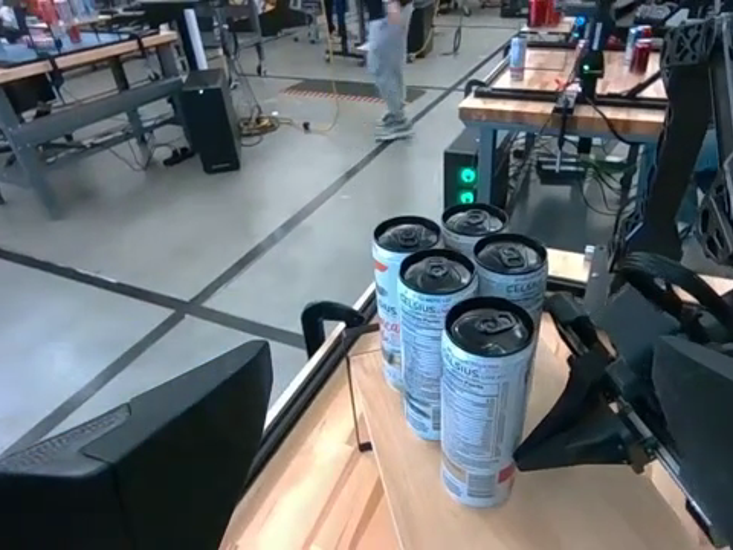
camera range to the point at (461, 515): 353 mm
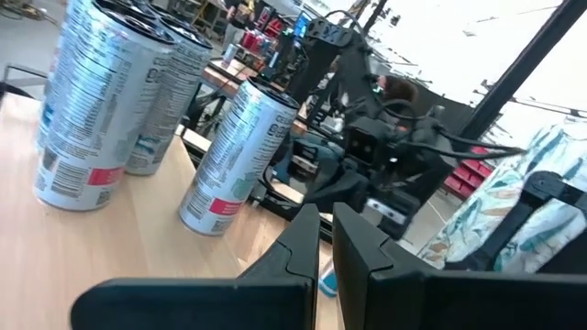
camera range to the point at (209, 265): 272 mm
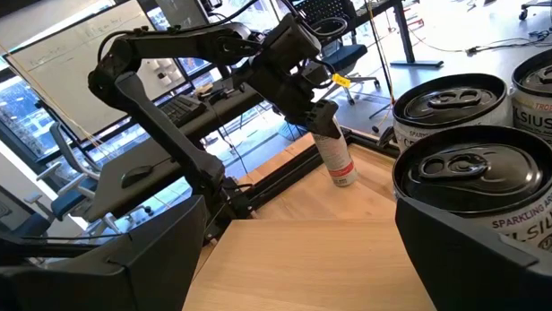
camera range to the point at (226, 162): 3047 mm
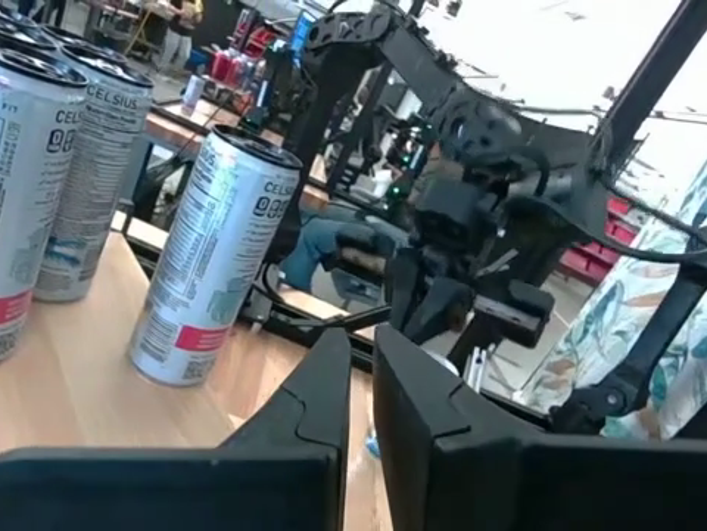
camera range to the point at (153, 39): 4838 mm
